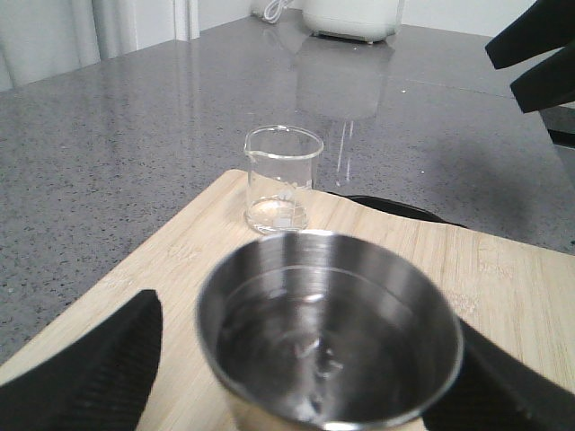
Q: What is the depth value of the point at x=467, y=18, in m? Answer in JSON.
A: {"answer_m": 1.17}
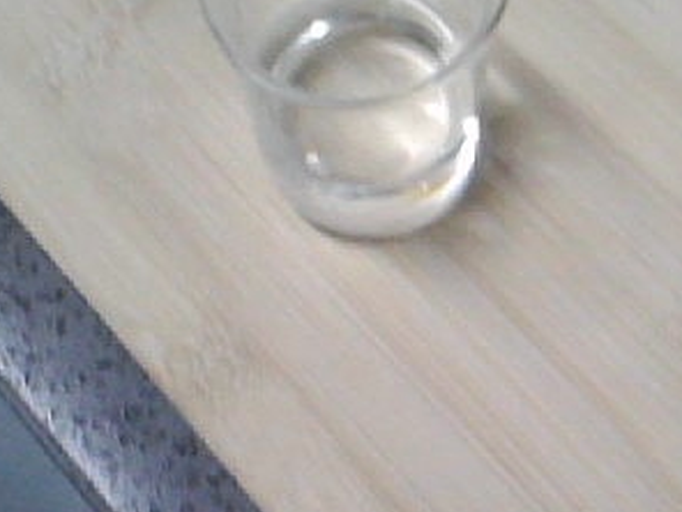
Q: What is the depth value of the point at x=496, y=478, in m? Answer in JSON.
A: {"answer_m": 0.21}
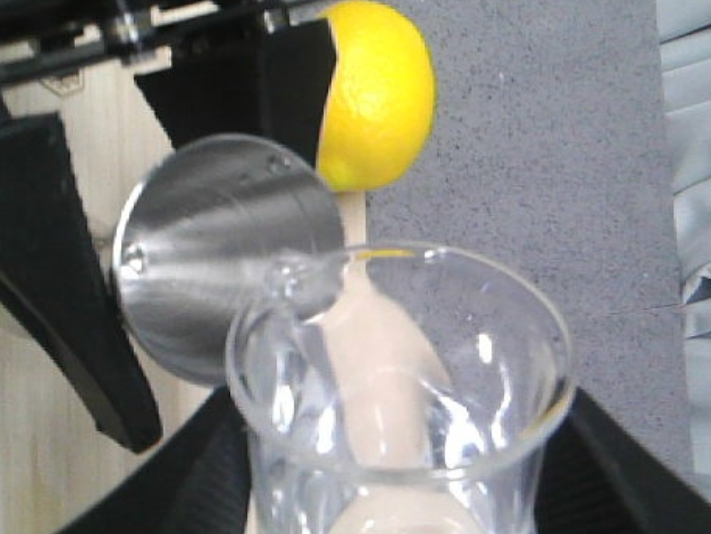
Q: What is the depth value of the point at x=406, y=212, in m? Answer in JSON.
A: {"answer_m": 0.40}
